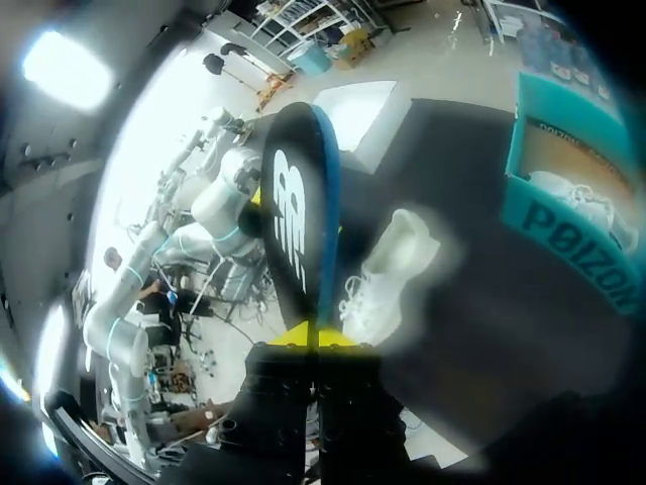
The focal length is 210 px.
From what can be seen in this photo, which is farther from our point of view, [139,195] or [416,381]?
[139,195]

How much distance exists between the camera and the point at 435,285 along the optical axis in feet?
1.162

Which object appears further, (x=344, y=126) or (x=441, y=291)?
(x=344, y=126)

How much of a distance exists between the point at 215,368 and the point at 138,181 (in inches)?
142.54

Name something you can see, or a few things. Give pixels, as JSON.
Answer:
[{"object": "teal shoebox", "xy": [575, 227]}, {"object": "shoe", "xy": [389, 267]}]

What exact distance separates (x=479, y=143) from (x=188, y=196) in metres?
5.038

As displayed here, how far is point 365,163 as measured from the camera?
0.505 meters

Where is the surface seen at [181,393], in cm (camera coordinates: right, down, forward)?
(-262.9, 289.5, 276.2)

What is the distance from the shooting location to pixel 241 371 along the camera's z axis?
1945 mm

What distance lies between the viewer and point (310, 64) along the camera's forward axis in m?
2.673

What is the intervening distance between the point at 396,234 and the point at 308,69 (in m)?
4.019

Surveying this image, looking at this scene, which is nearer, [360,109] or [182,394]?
[360,109]

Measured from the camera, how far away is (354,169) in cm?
58.3

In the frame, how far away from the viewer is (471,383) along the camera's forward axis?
0.786 feet

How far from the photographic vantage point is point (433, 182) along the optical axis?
40.8 cm

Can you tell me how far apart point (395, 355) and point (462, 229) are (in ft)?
0.919

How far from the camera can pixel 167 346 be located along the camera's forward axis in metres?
2.710

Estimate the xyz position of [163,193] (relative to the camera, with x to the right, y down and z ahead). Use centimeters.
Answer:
(-119.3, -40.0, 131.5)
